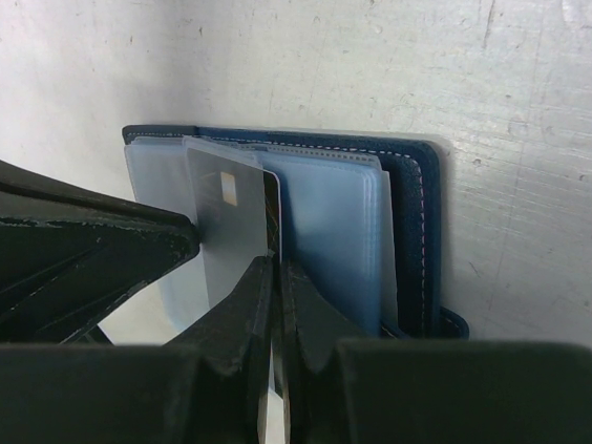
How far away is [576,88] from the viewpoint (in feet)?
0.26

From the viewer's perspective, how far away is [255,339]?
82 millimetres

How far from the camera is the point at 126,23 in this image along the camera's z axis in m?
0.19

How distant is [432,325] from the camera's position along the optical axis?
0.12 metres

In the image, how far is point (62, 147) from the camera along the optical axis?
316 millimetres

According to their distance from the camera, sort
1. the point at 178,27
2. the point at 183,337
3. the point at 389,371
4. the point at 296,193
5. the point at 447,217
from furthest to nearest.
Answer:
the point at 178,27, the point at 296,193, the point at 447,217, the point at 183,337, the point at 389,371

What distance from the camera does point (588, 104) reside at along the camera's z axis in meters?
0.08

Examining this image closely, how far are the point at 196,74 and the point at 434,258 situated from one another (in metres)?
0.11

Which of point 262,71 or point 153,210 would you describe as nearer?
point 262,71

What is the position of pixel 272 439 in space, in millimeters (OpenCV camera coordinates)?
(-11, 103, 217)

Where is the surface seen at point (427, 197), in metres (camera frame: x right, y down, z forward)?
(0.030, -0.006, 0.105)

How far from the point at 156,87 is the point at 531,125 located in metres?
0.15

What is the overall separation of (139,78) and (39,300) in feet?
0.33

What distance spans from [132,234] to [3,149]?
0.41 m

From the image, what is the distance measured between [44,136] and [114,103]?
15.3cm

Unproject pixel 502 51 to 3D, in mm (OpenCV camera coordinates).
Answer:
(39, -32, 87)

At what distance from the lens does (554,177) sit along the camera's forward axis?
8.8cm

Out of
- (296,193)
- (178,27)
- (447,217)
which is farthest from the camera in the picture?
(178,27)

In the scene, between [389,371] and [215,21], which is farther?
[215,21]

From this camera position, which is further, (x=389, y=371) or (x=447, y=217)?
(x=447, y=217)

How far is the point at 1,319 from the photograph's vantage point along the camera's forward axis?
147mm

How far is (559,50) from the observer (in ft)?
0.26

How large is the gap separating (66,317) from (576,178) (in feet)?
0.53
